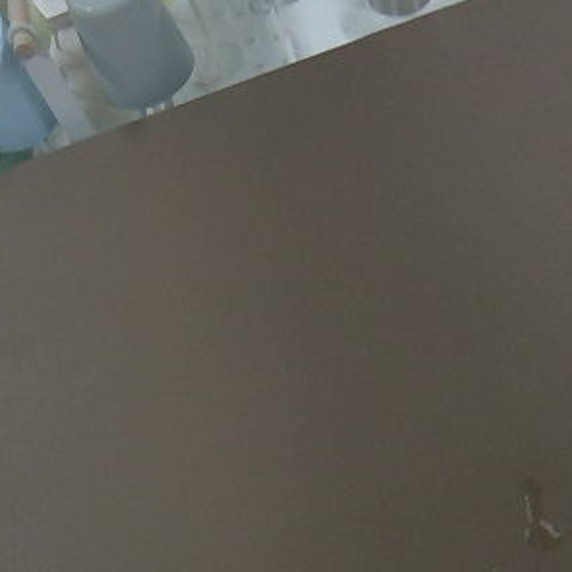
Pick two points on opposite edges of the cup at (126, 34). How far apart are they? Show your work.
Actual size ~ 6.3 cm
Edges: (89, 57), (166, 11)
Apparent size = sqrt((166 - 89)**2 + (57 - 11)**2) = 90 px
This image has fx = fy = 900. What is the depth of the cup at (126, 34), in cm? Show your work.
Depth = focal length * actual size / apparent size = 900 * 6.3 / 90 = 63.0 cm
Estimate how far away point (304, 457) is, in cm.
49.0
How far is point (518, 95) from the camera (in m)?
0.555
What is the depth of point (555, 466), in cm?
45.6
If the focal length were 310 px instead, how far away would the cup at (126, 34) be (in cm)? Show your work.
Depth = focal length * actual size / apparent size = 310 * 6.3 / 90 = 21.7 cm
